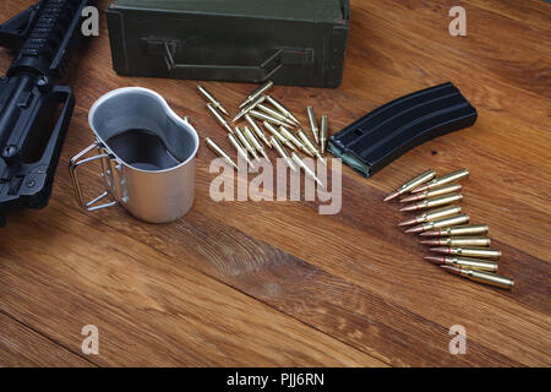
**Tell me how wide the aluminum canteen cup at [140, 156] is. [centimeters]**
about 11.0 cm

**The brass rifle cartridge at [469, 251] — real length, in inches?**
about 2.2 in

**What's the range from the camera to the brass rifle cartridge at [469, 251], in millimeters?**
about 800 mm

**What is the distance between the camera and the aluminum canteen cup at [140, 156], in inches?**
about 31.9 in

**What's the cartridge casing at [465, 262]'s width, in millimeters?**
about 9 mm

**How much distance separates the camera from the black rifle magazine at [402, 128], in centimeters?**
about 86.8 cm

